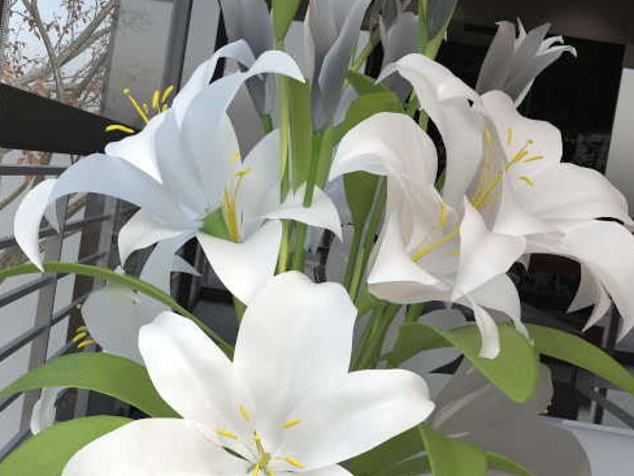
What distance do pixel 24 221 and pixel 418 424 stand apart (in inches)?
10.9

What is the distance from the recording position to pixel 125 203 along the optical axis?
501 cm

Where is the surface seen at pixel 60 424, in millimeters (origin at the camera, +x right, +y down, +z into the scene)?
(-163, 119, 720)

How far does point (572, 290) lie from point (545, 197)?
3.48 m

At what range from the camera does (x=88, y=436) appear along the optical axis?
716mm

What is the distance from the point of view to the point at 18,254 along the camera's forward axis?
293 inches

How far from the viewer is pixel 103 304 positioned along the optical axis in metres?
0.84

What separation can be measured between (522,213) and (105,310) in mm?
308

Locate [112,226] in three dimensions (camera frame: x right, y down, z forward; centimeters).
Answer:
(-85, -5, 474)

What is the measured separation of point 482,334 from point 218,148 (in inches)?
8.4

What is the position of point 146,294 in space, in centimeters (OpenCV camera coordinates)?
(-12, 4, 78)

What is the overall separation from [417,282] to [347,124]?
0.51 feet

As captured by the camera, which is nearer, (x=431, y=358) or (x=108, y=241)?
(x=431, y=358)

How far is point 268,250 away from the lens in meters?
0.74

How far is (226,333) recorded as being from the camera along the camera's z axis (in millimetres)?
4157

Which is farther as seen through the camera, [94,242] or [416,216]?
[94,242]

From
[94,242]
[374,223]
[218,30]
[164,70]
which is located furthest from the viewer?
[164,70]

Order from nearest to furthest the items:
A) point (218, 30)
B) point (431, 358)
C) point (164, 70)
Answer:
point (431, 358), point (218, 30), point (164, 70)

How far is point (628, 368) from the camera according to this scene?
13.8 feet

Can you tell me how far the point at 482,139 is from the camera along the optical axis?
0.81 meters

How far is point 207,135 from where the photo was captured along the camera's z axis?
2.42 feet

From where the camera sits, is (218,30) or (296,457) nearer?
(296,457)

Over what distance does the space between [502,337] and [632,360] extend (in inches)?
144
